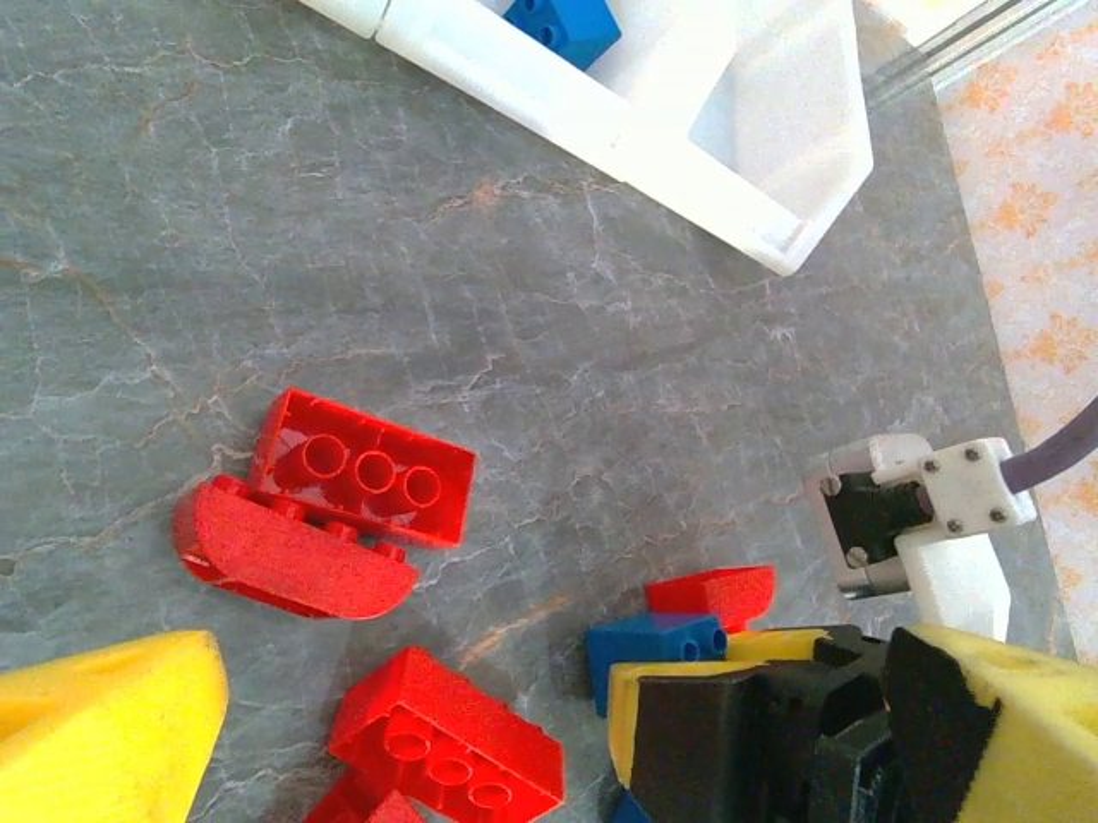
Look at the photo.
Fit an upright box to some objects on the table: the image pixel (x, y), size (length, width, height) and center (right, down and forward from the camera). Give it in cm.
- red toy brick: [230, 537], [6.2, 2.6, 3.2], [-7.3, 4.2, 18.5] cm
- red toy brick: [374, 475], [6.5, 3.4, 2.4], [-5.9, 2.1, 20.8] cm

